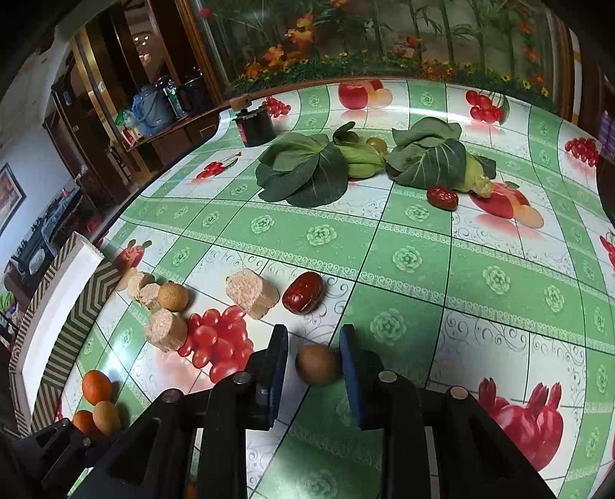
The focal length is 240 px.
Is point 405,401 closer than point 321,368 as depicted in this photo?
Yes

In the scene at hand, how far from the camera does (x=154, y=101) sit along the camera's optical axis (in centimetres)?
95.4

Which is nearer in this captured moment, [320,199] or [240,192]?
[320,199]

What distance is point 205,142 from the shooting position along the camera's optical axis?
1.489 ft

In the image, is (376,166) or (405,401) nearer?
(405,401)

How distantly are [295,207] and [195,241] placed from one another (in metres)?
0.11

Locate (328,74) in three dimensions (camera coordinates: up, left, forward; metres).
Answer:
(0.912, -0.088, 0.799)

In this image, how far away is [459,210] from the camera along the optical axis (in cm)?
17.1

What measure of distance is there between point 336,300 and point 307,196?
116 millimetres

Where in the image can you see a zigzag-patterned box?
(73,292)

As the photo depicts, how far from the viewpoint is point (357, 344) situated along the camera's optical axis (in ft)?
0.34

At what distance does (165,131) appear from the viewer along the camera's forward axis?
1088 millimetres

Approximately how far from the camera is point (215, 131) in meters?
0.47

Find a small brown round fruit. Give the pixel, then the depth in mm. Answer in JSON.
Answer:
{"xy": [317, 363], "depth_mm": 110}

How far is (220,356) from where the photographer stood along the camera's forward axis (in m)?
0.14

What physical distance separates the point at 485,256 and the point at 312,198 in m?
0.16

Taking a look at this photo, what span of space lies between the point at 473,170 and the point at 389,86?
8.88 inches

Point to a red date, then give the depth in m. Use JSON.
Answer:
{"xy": [303, 292], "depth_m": 0.135}

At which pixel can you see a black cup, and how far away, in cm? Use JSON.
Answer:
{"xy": [255, 126], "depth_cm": 31.6}

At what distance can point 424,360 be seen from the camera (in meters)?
0.11

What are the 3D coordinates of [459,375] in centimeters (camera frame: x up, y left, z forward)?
(-5.5, -8.2, 10.1)
